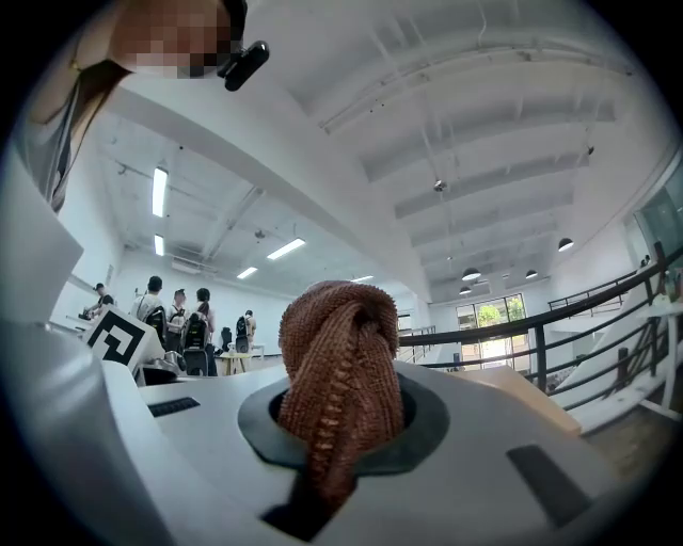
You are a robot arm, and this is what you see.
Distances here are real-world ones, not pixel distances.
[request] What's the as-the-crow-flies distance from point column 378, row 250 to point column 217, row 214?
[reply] ~3.91 metres
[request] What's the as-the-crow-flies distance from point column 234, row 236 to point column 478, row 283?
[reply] ~9.34 metres
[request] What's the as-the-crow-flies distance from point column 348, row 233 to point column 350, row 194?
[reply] ~0.61 metres
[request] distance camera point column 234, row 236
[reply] ~4.19 metres
